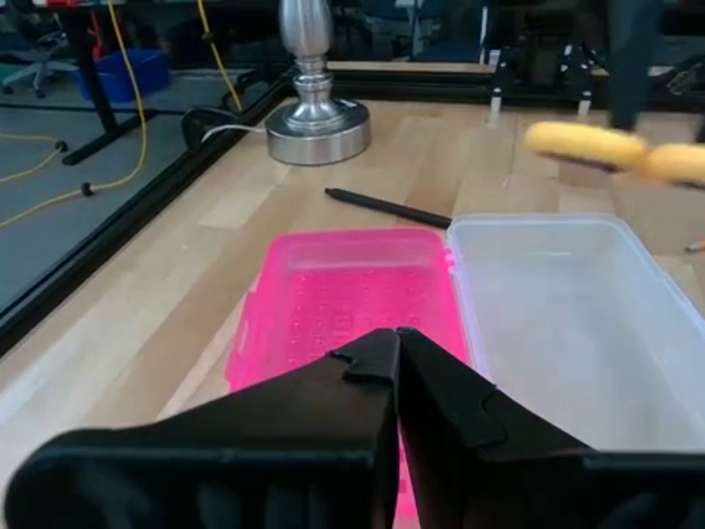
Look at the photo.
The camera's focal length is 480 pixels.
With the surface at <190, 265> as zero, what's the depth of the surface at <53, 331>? -0.056 meters.
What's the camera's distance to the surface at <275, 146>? 0.565 meters.
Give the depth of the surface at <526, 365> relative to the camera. 0.309 meters.
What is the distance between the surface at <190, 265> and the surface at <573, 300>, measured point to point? 0.313 meters.
